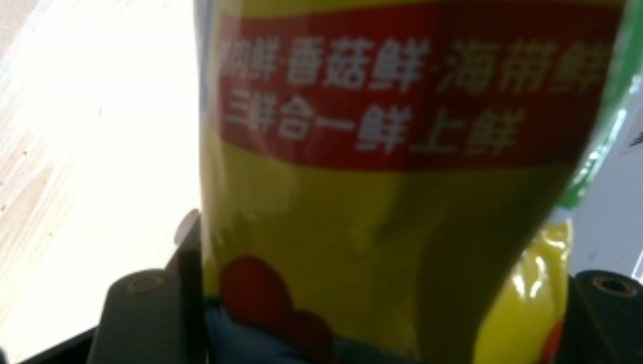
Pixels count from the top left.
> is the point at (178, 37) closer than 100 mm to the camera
nope
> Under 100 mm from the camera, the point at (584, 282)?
yep
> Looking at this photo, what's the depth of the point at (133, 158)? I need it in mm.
337 mm
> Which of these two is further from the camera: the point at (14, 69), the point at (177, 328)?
the point at (14, 69)
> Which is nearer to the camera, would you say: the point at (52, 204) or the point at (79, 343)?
the point at (79, 343)
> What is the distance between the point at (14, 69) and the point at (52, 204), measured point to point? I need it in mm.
103 mm
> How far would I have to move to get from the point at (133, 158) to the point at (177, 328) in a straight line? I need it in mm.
306 mm
